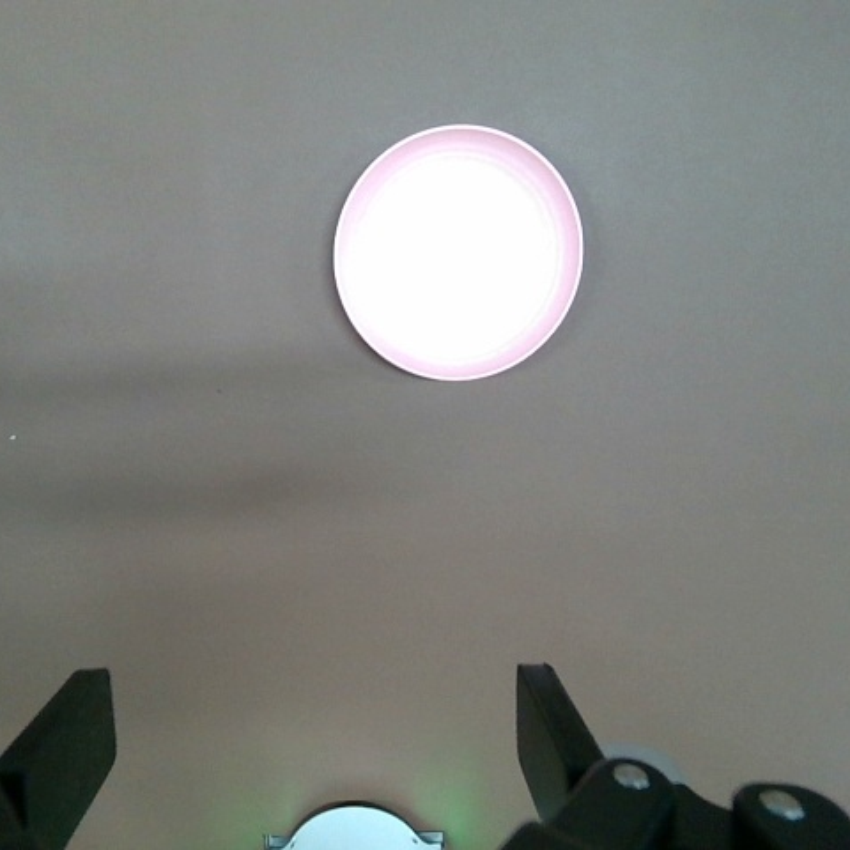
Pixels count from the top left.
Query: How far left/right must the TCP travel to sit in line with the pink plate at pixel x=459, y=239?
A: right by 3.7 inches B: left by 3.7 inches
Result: A
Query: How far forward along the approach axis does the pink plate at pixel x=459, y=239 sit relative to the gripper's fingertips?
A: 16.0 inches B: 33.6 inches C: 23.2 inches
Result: A
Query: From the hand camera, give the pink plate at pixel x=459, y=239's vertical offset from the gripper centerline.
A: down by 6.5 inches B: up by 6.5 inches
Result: B
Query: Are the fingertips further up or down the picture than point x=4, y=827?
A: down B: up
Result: B
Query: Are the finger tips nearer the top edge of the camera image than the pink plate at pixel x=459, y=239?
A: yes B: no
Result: B
